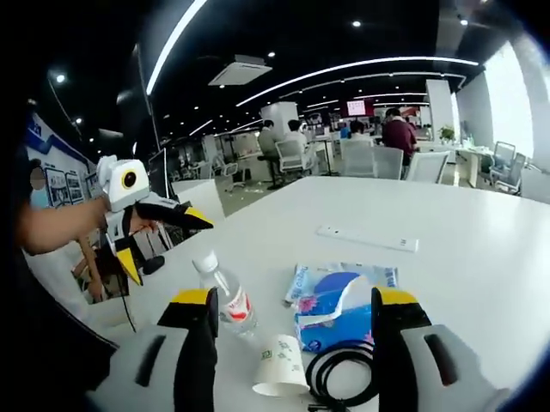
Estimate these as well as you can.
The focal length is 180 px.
the bottle at x=225, y=296 → the flat white strip at x=368, y=239 length (centimeters): 39.6
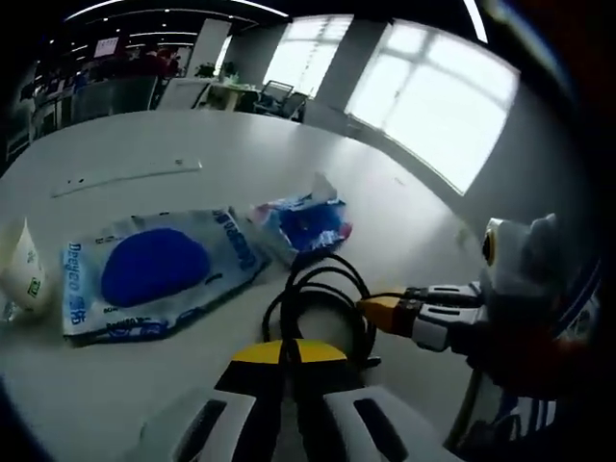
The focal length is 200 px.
the flat packet at x=154, y=269 → pixel x=292, y=160 length (centimeters): 34.9
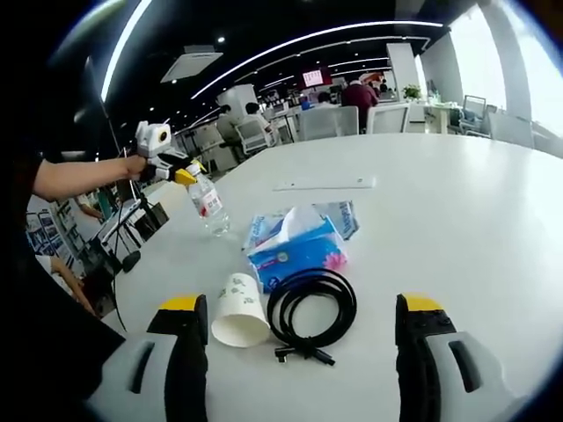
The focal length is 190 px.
pixel x=393, y=158 → pixel x=260, y=342 length (centimeters): 61.8
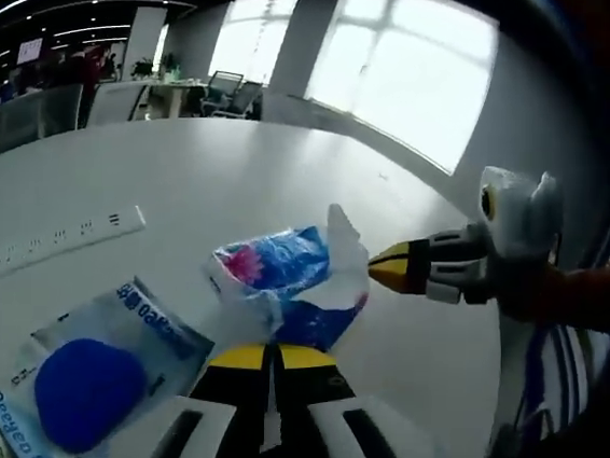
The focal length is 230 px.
pixel x=296, y=179 → the white table at x=208, y=167 length (centimeters): 17.5
